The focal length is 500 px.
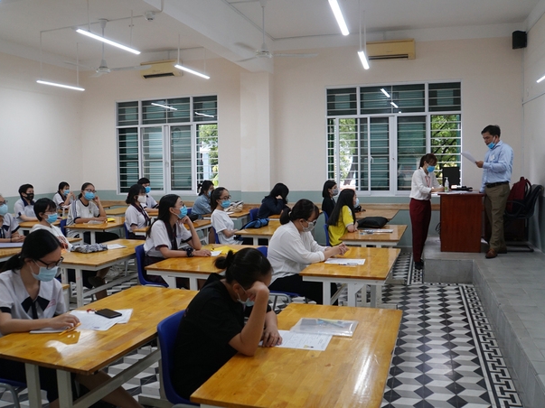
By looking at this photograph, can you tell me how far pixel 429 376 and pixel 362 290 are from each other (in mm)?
1091

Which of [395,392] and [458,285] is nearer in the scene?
[395,392]

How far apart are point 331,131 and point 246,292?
752cm

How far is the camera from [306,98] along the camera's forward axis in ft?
31.1

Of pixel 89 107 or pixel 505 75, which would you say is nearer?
pixel 505 75

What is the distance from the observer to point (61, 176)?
10.7m

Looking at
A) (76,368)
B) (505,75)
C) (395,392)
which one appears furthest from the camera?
(505,75)

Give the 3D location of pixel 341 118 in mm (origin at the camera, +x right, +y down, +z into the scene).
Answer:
(1290, -1605, 9430)

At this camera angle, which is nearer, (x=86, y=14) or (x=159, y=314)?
(x=159, y=314)

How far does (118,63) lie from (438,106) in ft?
21.7

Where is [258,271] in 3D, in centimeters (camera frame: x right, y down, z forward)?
(-7, 31, 228)

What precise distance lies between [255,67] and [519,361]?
6.91 m

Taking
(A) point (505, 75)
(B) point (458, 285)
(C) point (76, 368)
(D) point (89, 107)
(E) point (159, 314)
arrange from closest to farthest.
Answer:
(C) point (76, 368) < (E) point (159, 314) < (B) point (458, 285) < (A) point (505, 75) < (D) point (89, 107)

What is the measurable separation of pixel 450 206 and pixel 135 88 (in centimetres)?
713

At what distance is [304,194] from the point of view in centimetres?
969

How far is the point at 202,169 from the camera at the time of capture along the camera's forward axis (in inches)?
412

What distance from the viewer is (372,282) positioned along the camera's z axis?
358cm

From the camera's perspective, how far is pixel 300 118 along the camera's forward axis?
9.56 m

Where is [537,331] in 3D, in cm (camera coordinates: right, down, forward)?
(194, 94, 370)

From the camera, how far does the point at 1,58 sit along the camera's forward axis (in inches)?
361

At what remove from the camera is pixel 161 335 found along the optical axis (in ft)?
7.47

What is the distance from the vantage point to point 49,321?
8.36ft

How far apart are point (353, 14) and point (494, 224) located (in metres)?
3.99
